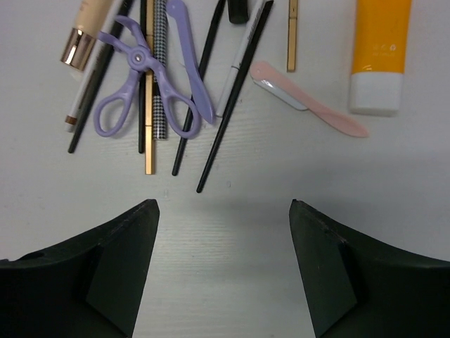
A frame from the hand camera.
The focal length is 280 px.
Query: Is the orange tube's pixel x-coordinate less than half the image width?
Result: No.
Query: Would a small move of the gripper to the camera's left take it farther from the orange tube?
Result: Yes.
